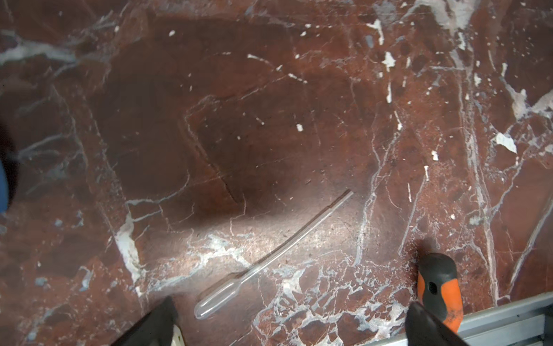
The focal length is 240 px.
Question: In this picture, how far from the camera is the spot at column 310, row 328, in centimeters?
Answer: 19.0 centimeters or so.

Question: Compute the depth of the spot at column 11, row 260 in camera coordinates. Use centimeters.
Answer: It's 15.4 centimeters away.

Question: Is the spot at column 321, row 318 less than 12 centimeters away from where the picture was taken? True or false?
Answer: False.

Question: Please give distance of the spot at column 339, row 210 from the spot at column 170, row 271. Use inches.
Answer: About 5.2 inches.

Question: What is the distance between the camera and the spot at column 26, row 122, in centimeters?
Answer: Looks like 14.8 centimeters.

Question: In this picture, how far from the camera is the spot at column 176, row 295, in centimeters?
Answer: Its depth is about 17.1 centimeters.

